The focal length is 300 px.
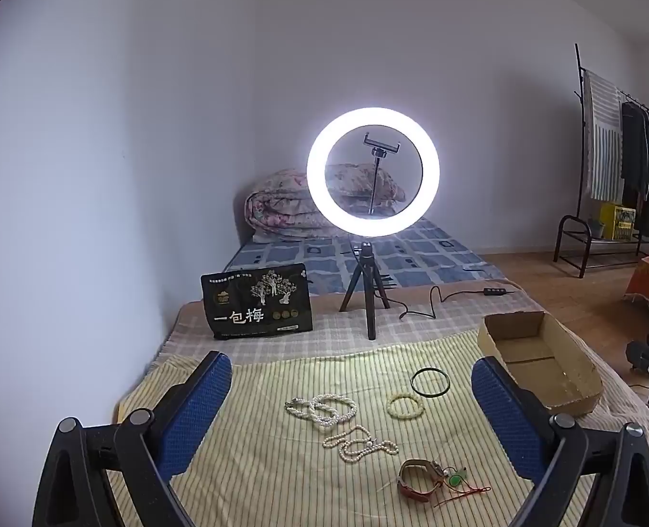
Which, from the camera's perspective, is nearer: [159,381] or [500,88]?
[159,381]

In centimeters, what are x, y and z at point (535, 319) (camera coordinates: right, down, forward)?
(45.0, 11.9, 50.7)

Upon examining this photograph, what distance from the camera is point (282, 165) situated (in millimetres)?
1722

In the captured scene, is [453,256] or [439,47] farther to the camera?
[439,47]

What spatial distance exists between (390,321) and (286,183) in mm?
859

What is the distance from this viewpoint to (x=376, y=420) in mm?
398

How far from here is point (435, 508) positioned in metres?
0.244

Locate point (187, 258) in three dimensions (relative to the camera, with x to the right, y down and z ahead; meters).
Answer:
(-0.404, -0.016, 0.803)

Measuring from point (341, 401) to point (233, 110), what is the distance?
1312 mm

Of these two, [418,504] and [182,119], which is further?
[182,119]

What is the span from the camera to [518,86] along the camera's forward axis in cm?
147.2

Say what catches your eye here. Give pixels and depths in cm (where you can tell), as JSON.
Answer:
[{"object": "watch", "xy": [419, 480], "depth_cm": 28.8}, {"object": "twisted pearl strand", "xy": [322, 409]}, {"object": "loose pearl necklace", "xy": [362, 444]}, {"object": "cardboard box", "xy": [582, 392], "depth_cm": 33.0}, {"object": "striped cloth", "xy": [261, 497], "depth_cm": 28.2}, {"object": "pale bracelet", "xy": [405, 405]}]

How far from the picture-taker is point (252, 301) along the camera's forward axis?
625 mm

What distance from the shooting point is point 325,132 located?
503 millimetres

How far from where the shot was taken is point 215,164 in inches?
41.31

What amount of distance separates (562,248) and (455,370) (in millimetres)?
2202

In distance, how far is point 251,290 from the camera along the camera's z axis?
0.625m

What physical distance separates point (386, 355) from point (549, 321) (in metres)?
0.363
